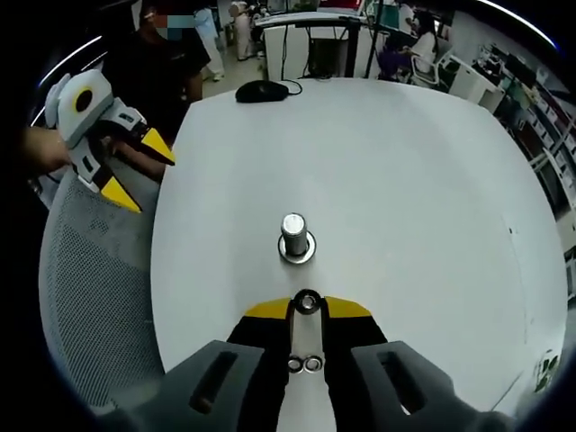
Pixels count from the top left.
From where this photo was taken, how far away is the spare washers seen at (305, 364)? Reply in plain English. -> From the viewpoint of this photo, the spare washers seen at (305, 364) is 14.1 centimetres away.
Estimate the real-world distance between the thick bolt seen at (294, 236) and the spare washers seen at (305, 364). Reply in plain English. -> The Euclidean distance from the thick bolt seen at (294, 236) to the spare washers seen at (305, 364) measures 12.9 centimetres.
Could you tell me how far apart pixel (311, 220) and the washer seen at (308, 302) really are? Reply in plain English. -> The distance of pixel (311, 220) from the washer seen at (308, 302) is about 10.4 centimetres.
Find the distance between the washer seen at (308, 302) and the camera. Reply in plain English. -> The camera is separated from the washer seen at (308, 302) by 12.4 centimetres.
Camera distance of the thick bolt seen at (294, 236)? Reply in plain English. -> Along the camera's viewing axis, the thick bolt seen at (294, 236) is 13.3 centimetres out.
What's the depth of pixel (311, 220) in this frame? Reply in plain English. -> In this image, the depth of pixel (311, 220) is roughly 21.1 centimetres.
